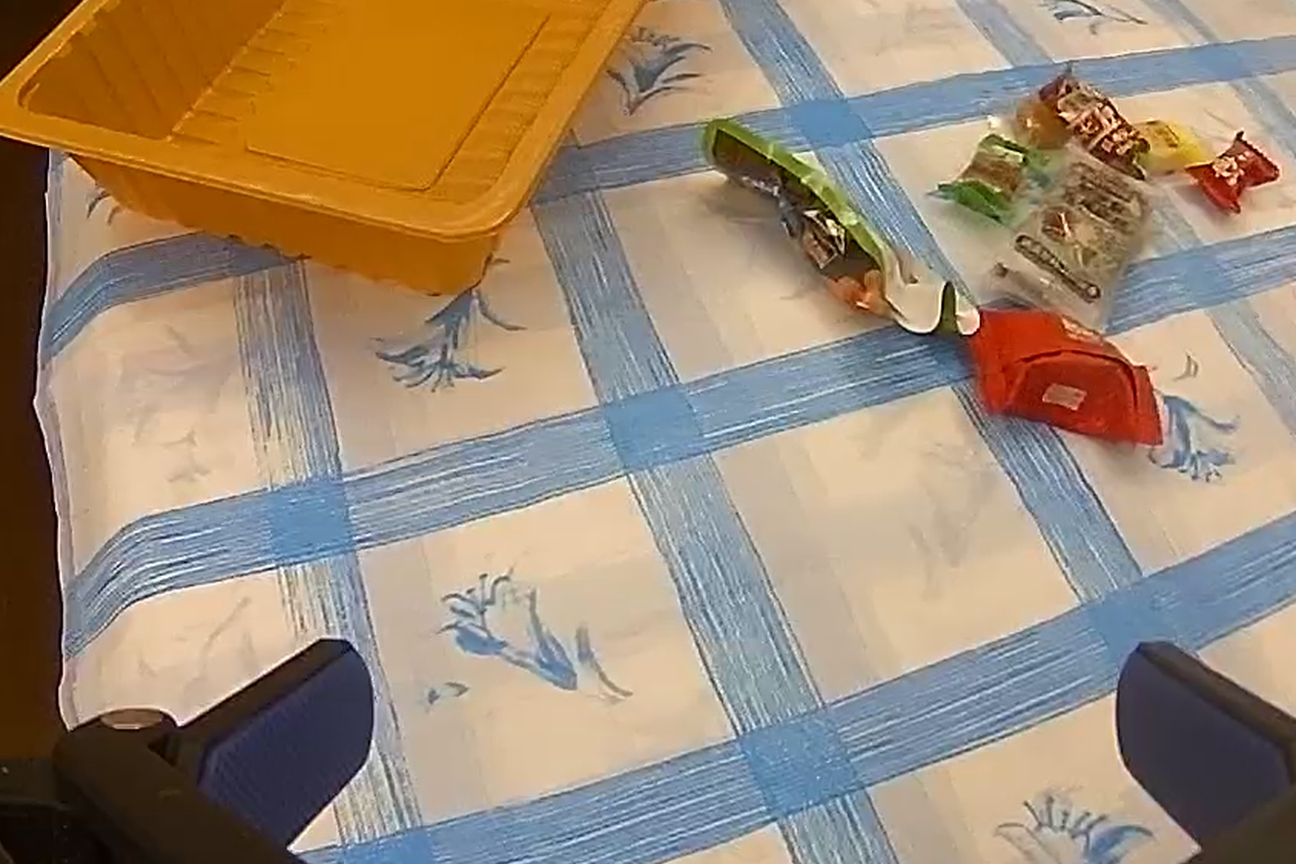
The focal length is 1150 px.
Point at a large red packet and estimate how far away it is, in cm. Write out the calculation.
Pixel: (1063, 378)
Edge pixels: (1055, 429), (1081, 330)
Apparent span = sqrt((1081 - 1055)^2 + (429 - 330)^2) = 102 px
Real span ≈ 3.4 cm
Distance = focal length * real span / apparent span = 1150 * 3.4 / 102 = 38.3 cm
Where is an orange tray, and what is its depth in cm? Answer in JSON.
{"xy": [162, 79], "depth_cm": 41.5}
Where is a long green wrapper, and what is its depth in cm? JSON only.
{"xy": [829, 232], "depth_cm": 39.0}
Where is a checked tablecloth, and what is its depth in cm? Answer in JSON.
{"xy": [776, 570], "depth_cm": 33.5}
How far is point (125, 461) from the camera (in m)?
0.334
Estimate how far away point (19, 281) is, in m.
1.320
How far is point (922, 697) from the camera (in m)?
0.313
